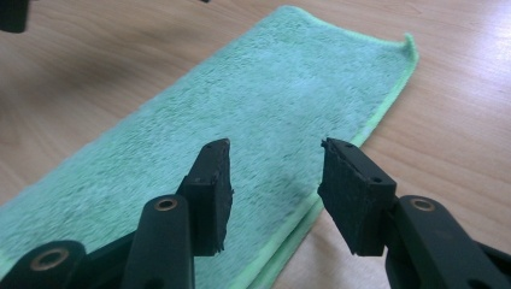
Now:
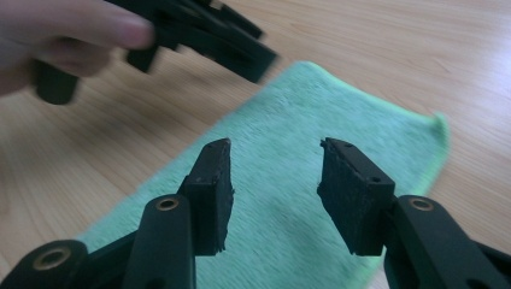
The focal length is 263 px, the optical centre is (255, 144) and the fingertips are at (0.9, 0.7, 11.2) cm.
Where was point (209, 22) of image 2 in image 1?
out of view
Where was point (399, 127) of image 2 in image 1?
[374, 52]
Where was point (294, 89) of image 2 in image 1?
[279, 28]
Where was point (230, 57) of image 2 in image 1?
out of view
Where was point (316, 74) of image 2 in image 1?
[298, 15]
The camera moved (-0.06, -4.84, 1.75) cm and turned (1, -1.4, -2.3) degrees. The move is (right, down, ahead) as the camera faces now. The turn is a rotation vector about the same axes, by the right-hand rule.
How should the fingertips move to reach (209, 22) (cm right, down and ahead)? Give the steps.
In image 1: out of view, so can't triangulate
Depth: about 14.4 cm
Right of the camera = (x - centre x) * depth / focal length = (209 - 255) * 14.4 / 263 = -2.5 cm
Down from the camera = (y - centre y) * depth / focal length = (22 - 144) * 14.4 / 263 = -6.7 cm
Offset = (right, down, depth) - fingertips = (-2.5, -6.7, 14.4) - (0.9, 0.7, 11.2) = (-3.4, -7.4, 3.2) cm
Between the fingers? no
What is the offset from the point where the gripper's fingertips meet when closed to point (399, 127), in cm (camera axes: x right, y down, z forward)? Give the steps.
In image 1: (374, 52)
Lens distortion: small
Without the rotation = (374, 52) rotated by (-1, 1.4, 2.3) degrees = (385, 61)
Disparity in y = 61 - 127 = -66 px
Pixels from centre = 61 - 144 = -83 px
Depth = (focal length * move down - pixels from centre * move ahead) / disparity = (263 * (-4.84) - (-83) * 1.75) / (-66) = (-1272.92 - (-145.25)) / (-66) = -1127.67 / (-66) = 17.1 cm
Right of the camera = (x - centre x) * depth / focal length = (399 - 255) * 17.1 / 263 = 9.4 cm
Down from the camera = (y - centre y) * depth / focal length = (127 - 144) * 17.1 / 263 = -1.1 cm
Offset = (right, down, depth) - fingertips = (9.4, -1.1, 17.1) - (0.9, 0.7, 11.2) = (8.5, -1.8, 5.9) cm
Between the fingers? no
